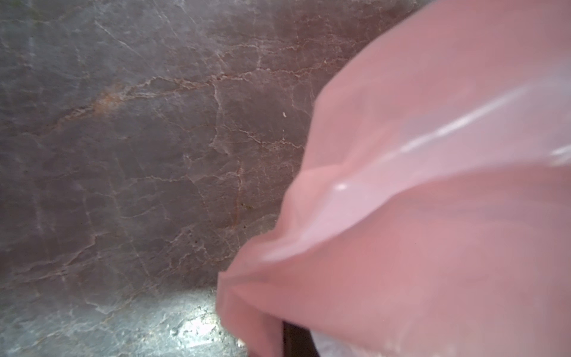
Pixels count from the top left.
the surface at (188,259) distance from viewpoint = 13 cm
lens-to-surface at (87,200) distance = 11 cm
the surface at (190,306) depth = 13 cm
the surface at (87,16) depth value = 12 cm
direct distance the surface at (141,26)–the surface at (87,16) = 3 cm
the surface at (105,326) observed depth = 11 cm
